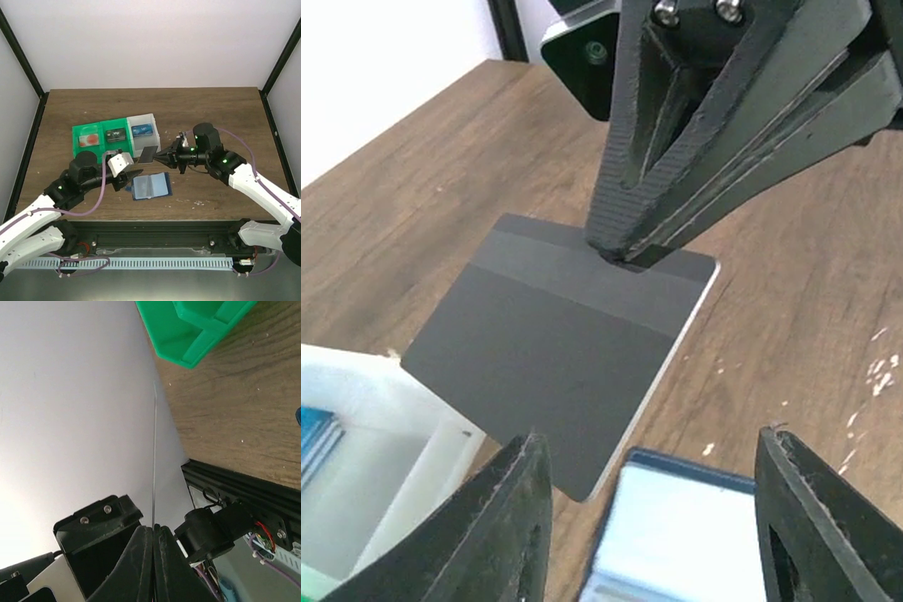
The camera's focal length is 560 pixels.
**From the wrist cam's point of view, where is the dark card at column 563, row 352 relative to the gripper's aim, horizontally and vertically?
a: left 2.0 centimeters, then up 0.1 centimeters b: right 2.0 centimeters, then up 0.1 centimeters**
a

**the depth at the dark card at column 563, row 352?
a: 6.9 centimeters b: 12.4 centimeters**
b

